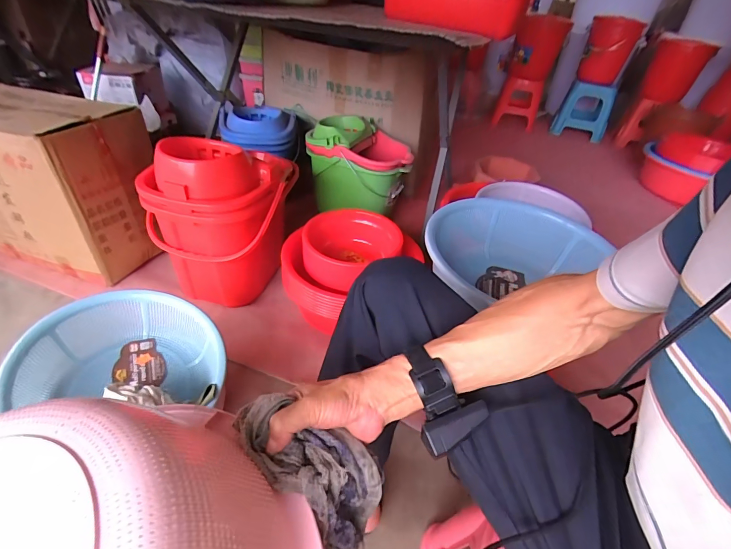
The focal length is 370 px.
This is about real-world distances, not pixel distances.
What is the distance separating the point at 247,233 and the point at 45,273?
650mm

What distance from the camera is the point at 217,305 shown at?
97.9cm

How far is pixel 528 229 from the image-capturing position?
2.933 ft

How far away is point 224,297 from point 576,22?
2.594m

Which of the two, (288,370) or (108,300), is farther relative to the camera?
(288,370)

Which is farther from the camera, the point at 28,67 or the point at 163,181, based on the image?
the point at 28,67

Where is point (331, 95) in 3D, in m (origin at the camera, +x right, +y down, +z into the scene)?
(-0.127, -0.663, 1.372)

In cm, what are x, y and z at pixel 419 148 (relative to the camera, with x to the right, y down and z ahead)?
(22.9, -53.0, 156.3)

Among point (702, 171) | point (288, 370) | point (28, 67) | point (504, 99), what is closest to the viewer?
point (288, 370)

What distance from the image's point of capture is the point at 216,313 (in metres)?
0.967

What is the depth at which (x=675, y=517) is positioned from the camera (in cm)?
24.8

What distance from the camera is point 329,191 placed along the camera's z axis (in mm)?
1310

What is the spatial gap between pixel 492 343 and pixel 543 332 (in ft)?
0.164

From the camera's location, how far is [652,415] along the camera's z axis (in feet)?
0.906

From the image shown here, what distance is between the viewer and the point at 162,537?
20.5 centimetres

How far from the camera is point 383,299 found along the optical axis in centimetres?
43.7

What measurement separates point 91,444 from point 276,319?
0.734 m

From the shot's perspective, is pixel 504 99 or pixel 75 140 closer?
pixel 75 140

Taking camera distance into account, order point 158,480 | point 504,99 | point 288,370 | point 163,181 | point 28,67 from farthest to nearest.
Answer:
point 504,99
point 28,67
point 288,370
point 163,181
point 158,480

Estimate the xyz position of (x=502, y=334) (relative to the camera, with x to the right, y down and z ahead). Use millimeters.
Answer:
(136, 60, 370)

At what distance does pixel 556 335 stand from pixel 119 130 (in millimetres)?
1040

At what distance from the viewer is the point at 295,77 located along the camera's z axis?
125.3 centimetres

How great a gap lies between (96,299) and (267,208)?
1.235ft
